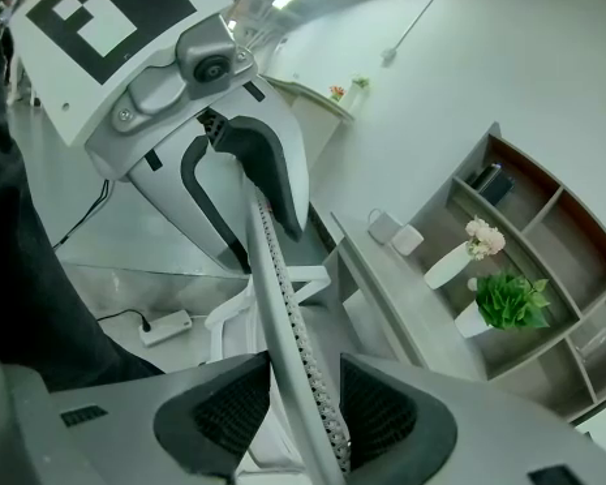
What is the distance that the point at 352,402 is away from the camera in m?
0.084

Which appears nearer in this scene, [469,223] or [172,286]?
[469,223]

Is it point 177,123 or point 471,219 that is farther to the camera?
point 471,219

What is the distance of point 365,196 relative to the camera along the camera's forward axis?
1.142m

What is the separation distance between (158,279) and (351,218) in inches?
29.15

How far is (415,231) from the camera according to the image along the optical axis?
68.2cm

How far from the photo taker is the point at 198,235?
107 millimetres

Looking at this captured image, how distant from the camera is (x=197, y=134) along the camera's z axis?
0.096 metres

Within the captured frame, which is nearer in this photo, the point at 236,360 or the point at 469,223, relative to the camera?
the point at 236,360

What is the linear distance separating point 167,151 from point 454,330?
758 millimetres

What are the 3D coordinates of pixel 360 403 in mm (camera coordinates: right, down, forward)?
(29, 81, 78)

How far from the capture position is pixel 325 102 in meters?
0.917

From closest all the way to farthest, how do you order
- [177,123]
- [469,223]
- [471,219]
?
[177,123] → [469,223] → [471,219]

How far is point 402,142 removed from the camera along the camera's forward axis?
967 mm

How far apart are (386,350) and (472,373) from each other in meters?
0.425

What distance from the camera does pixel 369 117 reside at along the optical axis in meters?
1.179

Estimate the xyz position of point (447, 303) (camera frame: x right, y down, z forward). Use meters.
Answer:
(0.548, 0.220, 0.619)

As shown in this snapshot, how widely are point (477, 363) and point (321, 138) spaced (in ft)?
4.300

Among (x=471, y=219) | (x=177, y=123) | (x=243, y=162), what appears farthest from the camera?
(x=471, y=219)

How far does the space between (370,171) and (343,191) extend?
0.761 feet

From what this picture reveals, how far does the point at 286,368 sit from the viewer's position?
90 millimetres

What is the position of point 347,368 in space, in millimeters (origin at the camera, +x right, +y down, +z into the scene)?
(25, 69, 94)

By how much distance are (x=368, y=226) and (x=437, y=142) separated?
590mm
